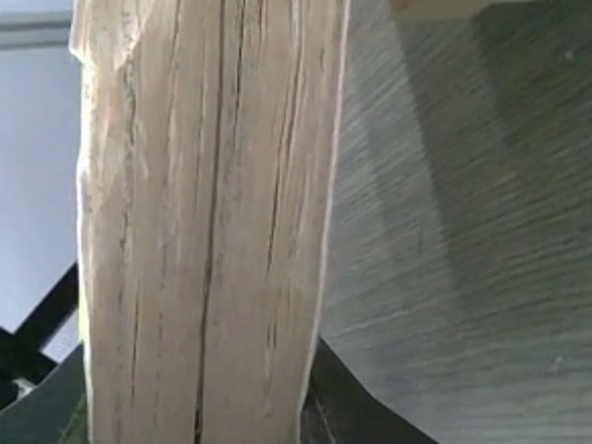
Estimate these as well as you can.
**Question:** How distant is the spot at pixel (284, 71) from the spot at pixel (203, 264)? I need it in m. Answer in JSON.
**Answer:** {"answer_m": 0.024}

**Question:** What's the as-the-crow-flies distance from the spot at pixel (248, 136) to the spot at pixel (491, 15)? I need it in m. Answer in JSON.
**Answer:** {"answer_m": 0.142}

**Question:** At what distance from the camera does the spot at pixel (248, 136) appear? I need it in m. Answer in JSON.
**Answer:** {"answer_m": 0.099}

**Question:** Find the depth of the spot at pixel (572, 434). I need it in m. Answer in JSON.
**Answer:** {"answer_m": 0.210}

**Question:** Identify the one closer to the camera: the spot at pixel (203, 264) or the spot at pixel (570, 240). Answer in JSON.
**Answer:** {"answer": "spot at pixel (203, 264)"}

